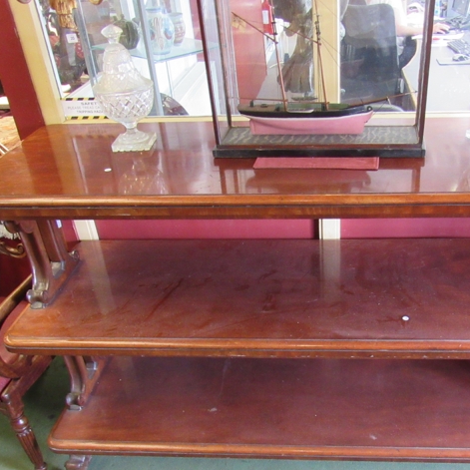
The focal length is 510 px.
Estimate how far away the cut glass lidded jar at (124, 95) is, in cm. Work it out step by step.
Edge pixels: (117, 26), (123, 152)
True size ≈ 32.9 cm
Size in the image = √((123 − 117)² + (152 − 26)²) = 126 px
Distance = focal length × true size / size in the image = 510 × 32.9 / 126 = 133.2 cm
